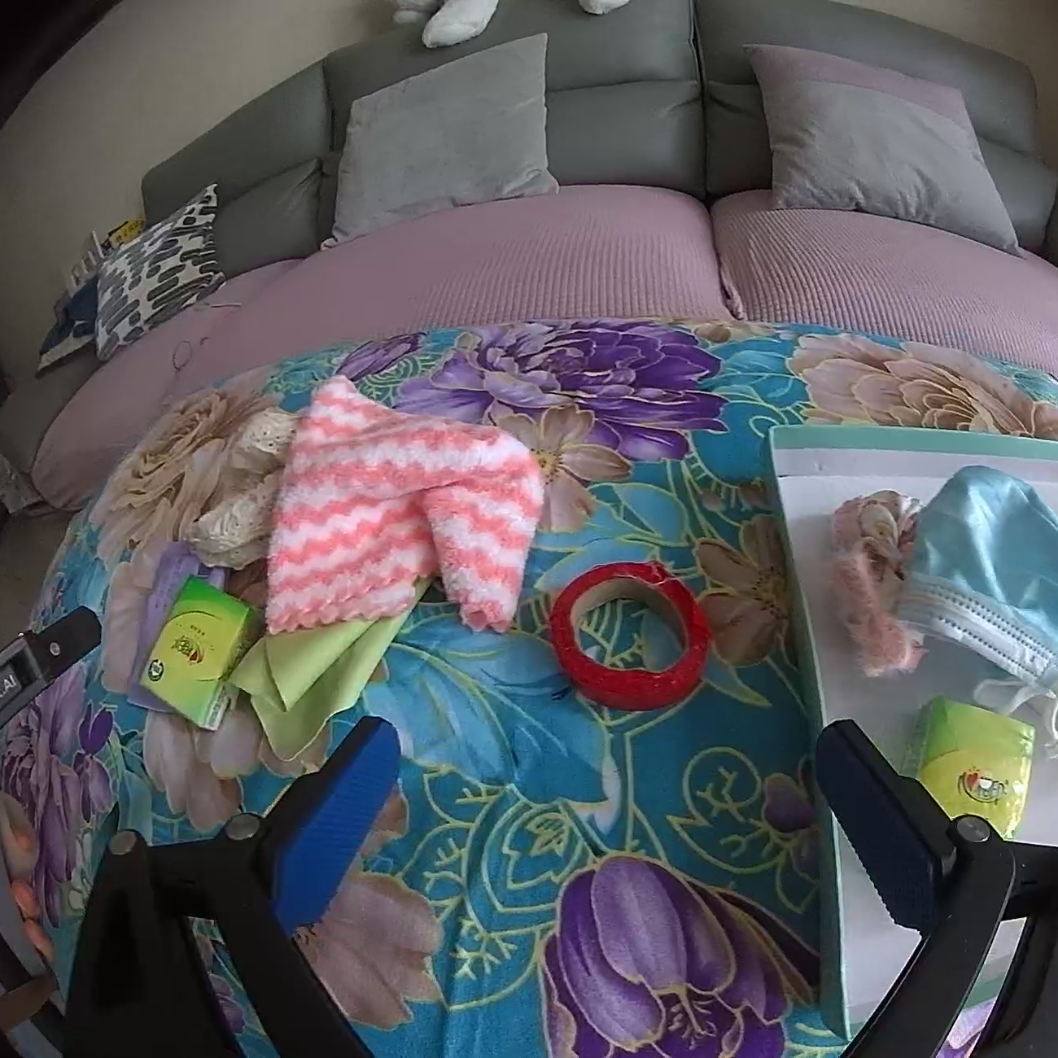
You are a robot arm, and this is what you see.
Which side edge of the image is the blue mask seen at (998, 578) not close to, left or right?
left
In standard image coordinates, is the x value of the blue mask seen at (998, 578) greater than half the image width?
yes
Could the gripper sweep through the whole right half of the photo and hit the part of the tray seen at (859, 456)?
yes
